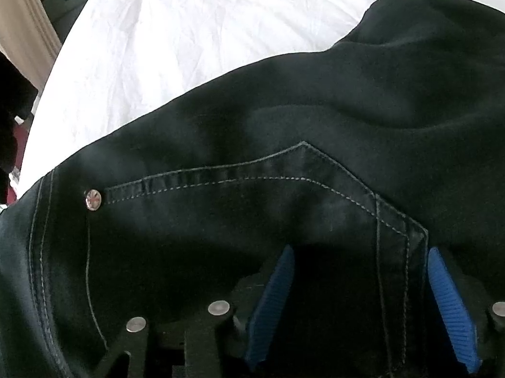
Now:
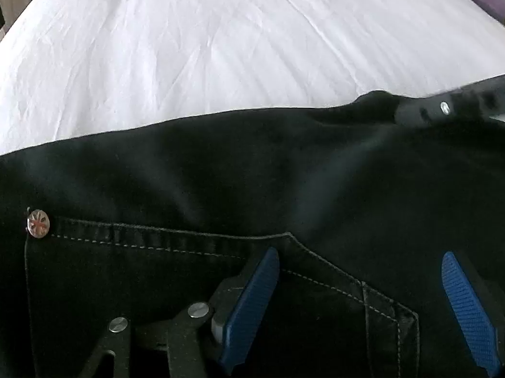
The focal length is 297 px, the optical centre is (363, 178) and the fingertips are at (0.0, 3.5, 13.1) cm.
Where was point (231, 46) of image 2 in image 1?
[238, 27]
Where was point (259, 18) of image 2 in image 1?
out of view
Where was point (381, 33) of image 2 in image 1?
out of view
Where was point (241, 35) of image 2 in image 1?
[246, 16]
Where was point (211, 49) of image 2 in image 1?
[222, 35]
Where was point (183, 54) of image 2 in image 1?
[199, 46]
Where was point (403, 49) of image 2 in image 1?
out of view
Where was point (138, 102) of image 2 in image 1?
[168, 93]
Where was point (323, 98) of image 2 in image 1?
[326, 42]
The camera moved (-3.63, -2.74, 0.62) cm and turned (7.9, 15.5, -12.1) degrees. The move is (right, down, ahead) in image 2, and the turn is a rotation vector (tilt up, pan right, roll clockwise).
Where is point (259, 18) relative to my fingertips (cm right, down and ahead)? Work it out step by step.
Same point in image 1: out of view, so can't triangulate
Estimated depth ≈ 23.2 cm
Right of the camera ≈ -9.6 cm
Down from the camera ≈ -14.7 cm
From the fingertips = (right, down, depth) - fingertips = (-9.6, -14.7, 23.2) - (0.0, 3.5, 13.1) = (-9.6, -18.2, 10.1) cm
Between the fingers? no
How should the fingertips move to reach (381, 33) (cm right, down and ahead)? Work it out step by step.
Same point in image 1: out of view, so can't triangulate
Estimated depth ≈ 30.6 cm
Right of the camera ≈ 2.1 cm
Down from the camera ≈ -16.4 cm
From the fingertips = (right, down, depth) - fingertips = (2.1, -16.4, 30.6) - (0.0, 3.5, 13.1) = (2.1, -19.9, 17.5) cm
Between the fingers? no
